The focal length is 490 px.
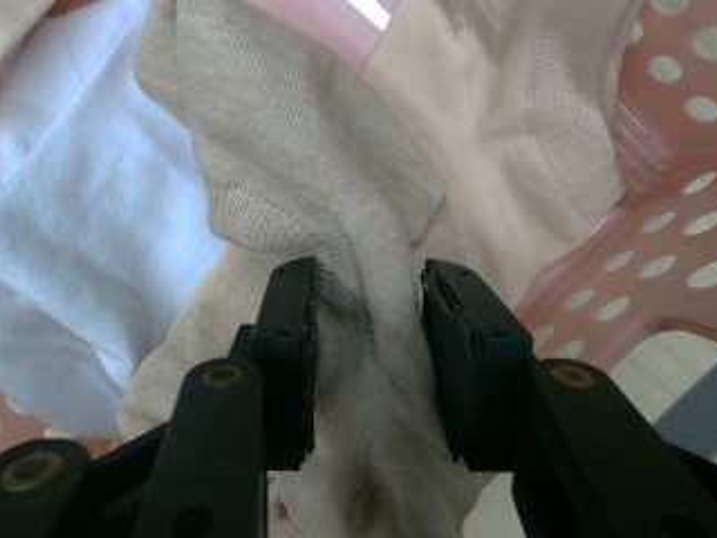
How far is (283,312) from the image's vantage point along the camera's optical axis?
81mm

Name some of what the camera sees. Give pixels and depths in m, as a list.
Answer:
- white cloth [81,214]: 0.127 m
- beige knit cloth [303,169]: 0.097 m

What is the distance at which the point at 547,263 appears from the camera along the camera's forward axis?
0.155 metres

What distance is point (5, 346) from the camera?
0.134 m

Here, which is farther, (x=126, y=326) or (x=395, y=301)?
(x=126, y=326)

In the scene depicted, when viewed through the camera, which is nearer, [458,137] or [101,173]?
[101,173]

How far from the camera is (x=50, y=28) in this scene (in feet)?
0.429

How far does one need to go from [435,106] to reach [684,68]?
0.211ft

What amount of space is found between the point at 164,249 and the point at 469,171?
0.096m

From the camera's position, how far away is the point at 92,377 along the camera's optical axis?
14.6cm

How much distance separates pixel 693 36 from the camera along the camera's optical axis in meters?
0.124

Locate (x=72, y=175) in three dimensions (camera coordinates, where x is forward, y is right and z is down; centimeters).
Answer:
(12.5, -7.7, -2.5)

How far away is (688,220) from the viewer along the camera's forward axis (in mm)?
129

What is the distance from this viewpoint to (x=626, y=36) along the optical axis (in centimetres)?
13.1

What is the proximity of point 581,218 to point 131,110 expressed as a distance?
136 millimetres

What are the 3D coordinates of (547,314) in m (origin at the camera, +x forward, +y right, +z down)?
(0.145, 0.055, 0.013)

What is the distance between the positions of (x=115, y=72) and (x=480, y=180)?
0.364 ft

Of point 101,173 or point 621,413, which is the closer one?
point 621,413
